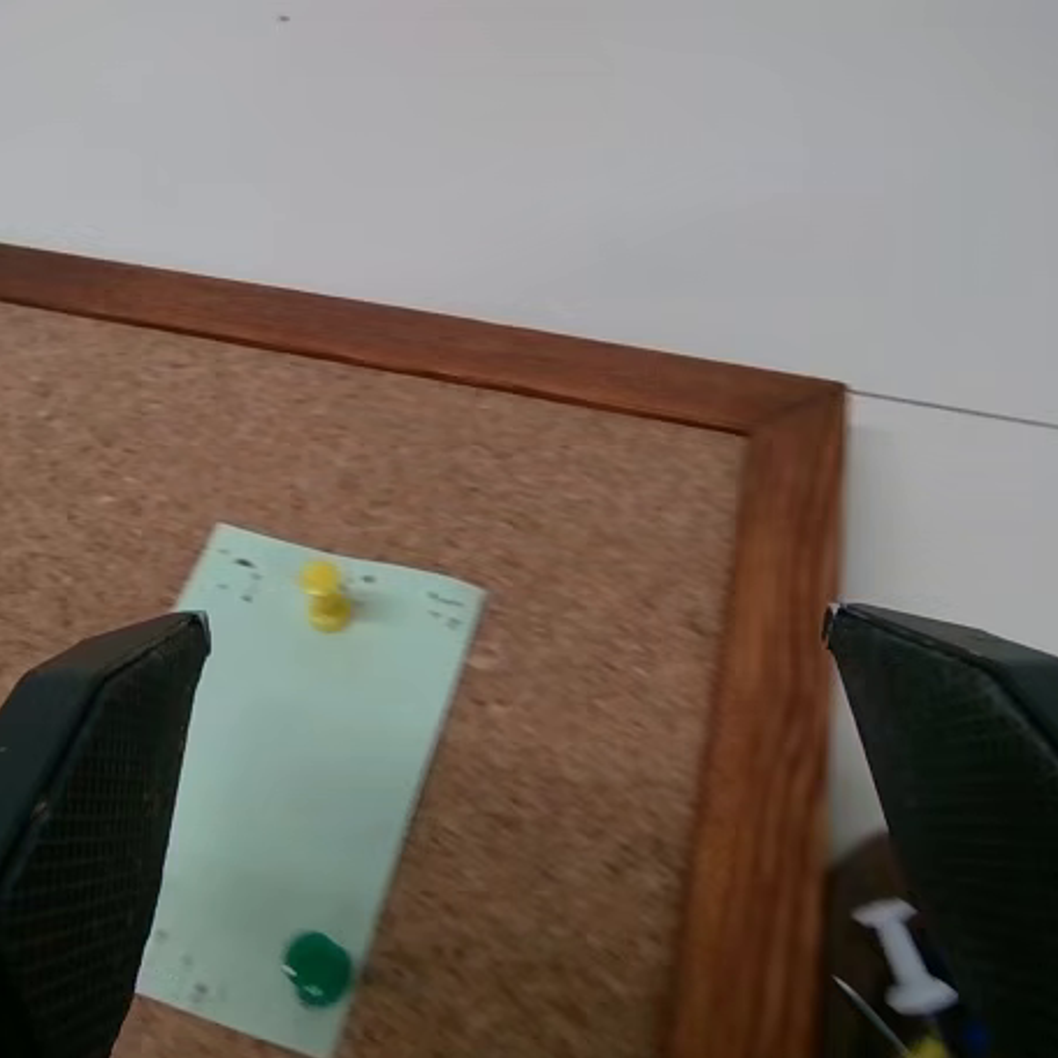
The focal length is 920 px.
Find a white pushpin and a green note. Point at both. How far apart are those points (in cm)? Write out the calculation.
White pushpin: at (896, 940), depth ≈ 11.7 cm
Green note: at (312, 792), depth ≈ 13.4 cm
Difference across the image ≈ 7.9 cm
Depth difference = 13.4 - 11.7 = 1.7 cm
Total distance = √(difference across the image² + depth difference²) = √(7.9² + 1.7²) = 8.1 cm
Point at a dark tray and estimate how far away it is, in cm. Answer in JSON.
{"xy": [854, 1056], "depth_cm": 11.1}
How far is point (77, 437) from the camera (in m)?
0.179
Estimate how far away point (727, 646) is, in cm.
14.5
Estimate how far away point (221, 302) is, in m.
0.199
